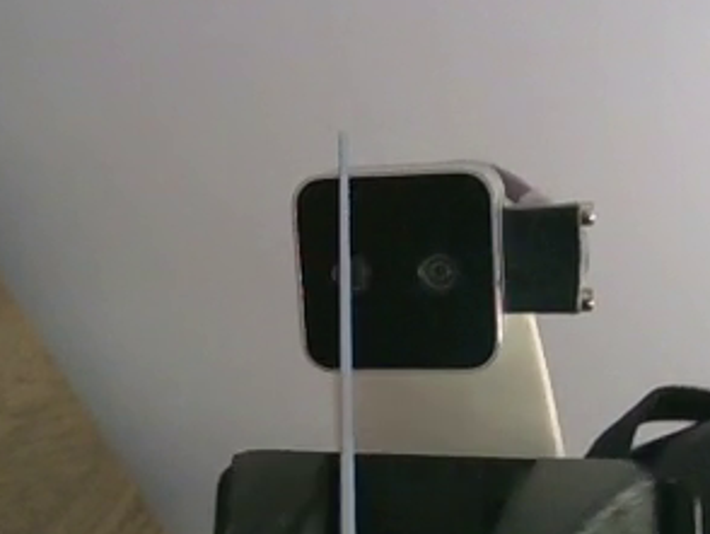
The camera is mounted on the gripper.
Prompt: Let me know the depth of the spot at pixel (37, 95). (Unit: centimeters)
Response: 67.9 cm

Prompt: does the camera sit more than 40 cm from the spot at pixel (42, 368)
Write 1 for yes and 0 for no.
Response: 1

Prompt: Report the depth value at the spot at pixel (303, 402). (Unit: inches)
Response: 27.3 in

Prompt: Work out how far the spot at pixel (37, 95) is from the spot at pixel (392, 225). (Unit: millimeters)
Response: 553 mm

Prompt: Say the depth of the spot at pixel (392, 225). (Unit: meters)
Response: 0.192 m

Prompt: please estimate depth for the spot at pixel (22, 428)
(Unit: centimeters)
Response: 57.4 cm

